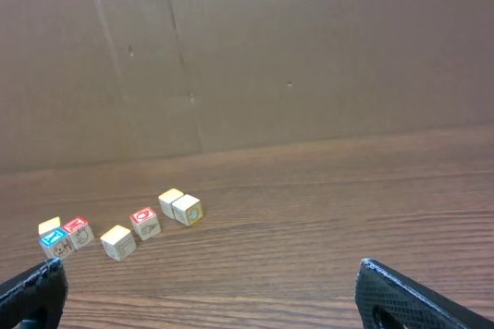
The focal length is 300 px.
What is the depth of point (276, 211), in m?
0.429
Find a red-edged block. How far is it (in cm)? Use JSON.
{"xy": [77, 227], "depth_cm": 42.7}
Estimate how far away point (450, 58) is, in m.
0.506
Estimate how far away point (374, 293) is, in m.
0.085
